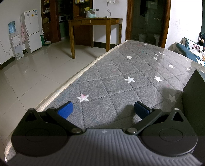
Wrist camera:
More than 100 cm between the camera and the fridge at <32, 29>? yes
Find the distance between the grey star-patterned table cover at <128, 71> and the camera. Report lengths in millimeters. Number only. 236
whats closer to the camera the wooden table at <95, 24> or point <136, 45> point <136, 45>
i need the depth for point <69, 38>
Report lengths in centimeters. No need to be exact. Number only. 318
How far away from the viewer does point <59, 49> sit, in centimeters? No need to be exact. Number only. 222
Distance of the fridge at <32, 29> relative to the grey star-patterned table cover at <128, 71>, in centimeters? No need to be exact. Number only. 316
